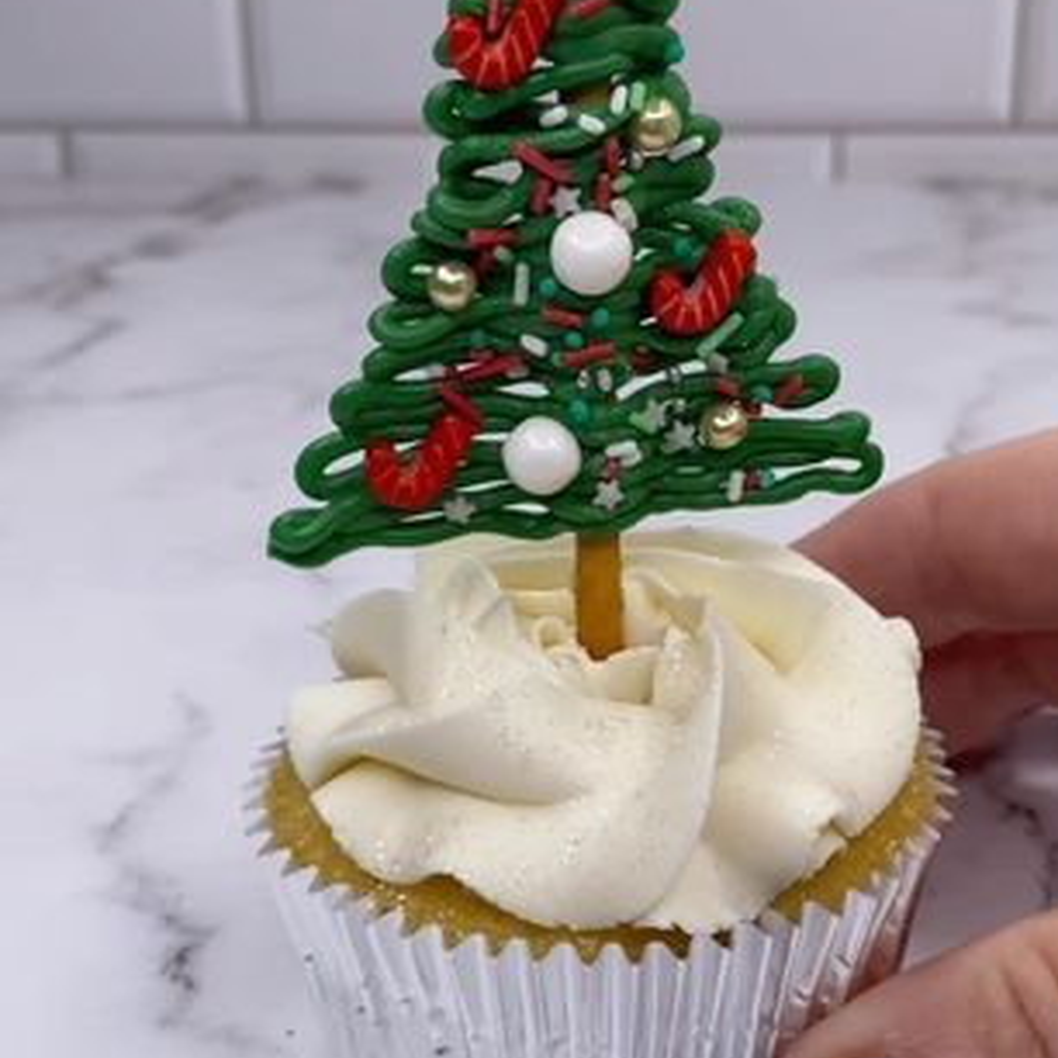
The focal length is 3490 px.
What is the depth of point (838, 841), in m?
0.37
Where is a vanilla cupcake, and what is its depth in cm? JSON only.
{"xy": [599, 855], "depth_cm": 35.2}
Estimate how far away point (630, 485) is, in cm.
36.9
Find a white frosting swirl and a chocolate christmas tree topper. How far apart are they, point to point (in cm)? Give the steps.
White frosting swirl: at (610, 738), depth ≈ 36.1 cm
Chocolate christmas tree topper: at (572, 209), depth ≈ 36.1 cm
Gap in the image plane ≈ 5.5 cm
Depth gap = 36.1 - 36.1 = 0.0 cm
Total distance = √(gap in the image plane² + depth gap²) = √(5.5² + 0.0²) = 5.5 cm
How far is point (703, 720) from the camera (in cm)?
35.8
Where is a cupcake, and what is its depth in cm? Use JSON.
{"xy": [561, 648], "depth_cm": 37.7}
